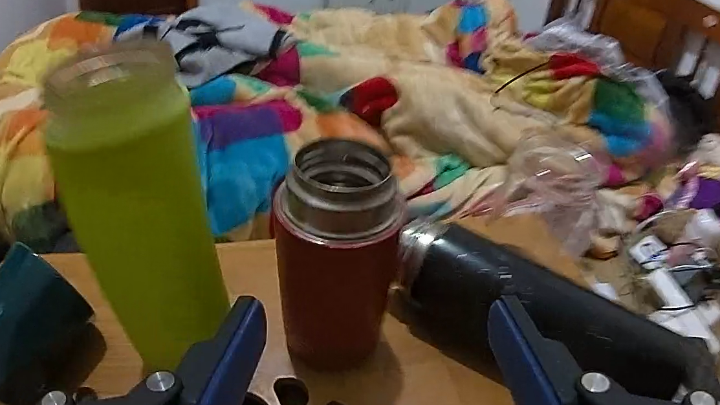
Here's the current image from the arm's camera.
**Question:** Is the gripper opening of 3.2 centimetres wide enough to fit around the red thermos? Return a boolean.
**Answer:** false

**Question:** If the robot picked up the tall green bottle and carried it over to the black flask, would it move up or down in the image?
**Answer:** down

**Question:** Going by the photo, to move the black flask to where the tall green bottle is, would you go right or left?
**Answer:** left

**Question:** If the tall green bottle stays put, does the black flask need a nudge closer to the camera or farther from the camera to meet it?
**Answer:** closer

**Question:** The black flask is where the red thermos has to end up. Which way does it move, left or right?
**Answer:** right

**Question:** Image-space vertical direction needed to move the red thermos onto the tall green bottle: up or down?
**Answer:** up

